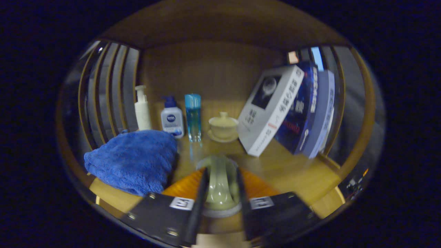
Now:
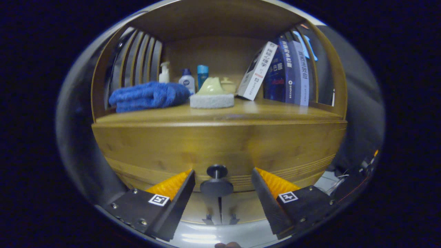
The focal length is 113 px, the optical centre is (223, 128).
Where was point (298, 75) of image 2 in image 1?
[319, 124]
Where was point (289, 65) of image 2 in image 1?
[313, 109]
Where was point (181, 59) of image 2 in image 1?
[164, 74]
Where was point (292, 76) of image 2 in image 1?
[310, 124]
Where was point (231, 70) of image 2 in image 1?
[229, 96]
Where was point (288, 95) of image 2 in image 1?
[299, 147]
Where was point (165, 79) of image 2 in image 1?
[143, 110]
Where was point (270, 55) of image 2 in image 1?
[293, 91]
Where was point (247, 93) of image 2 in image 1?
[254, 148]
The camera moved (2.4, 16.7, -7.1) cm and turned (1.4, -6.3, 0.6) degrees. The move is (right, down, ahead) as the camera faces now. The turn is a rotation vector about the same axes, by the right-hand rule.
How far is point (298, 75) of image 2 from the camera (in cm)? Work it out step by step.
In image 1: (319, 124)
Lens distortion: too large to triangulate
Depth ≈ 23.4 cm
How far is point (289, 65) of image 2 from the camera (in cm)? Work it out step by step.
In image 1: (313, 109)
Lens distortion: too large to triangulate
Depth ≈ 23.8 cm
